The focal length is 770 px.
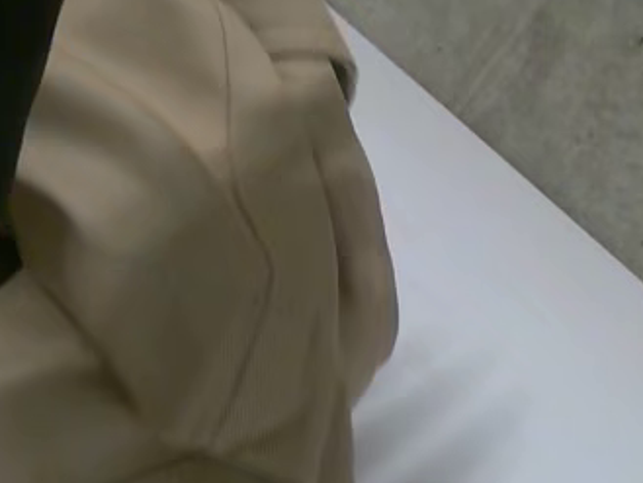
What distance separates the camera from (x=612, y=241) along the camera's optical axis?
64.9cm

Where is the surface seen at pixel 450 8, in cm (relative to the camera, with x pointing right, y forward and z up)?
(12.1, 70.7, 21.7)

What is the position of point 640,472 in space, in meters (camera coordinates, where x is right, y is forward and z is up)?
(0.169, 0.395, -0.123)

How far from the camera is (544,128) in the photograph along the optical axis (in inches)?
26.47

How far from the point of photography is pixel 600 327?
1.679 ft

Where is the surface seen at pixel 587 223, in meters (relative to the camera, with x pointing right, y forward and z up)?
(0.234, 0.659, 0.015)

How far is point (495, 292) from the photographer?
1.567 feet

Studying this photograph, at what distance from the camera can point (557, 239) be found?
1.983ft

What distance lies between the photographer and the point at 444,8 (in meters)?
0.711

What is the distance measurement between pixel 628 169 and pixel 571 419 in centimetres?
30.6

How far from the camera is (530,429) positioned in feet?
1.252

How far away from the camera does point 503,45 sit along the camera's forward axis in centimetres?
68.3

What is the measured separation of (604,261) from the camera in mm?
618
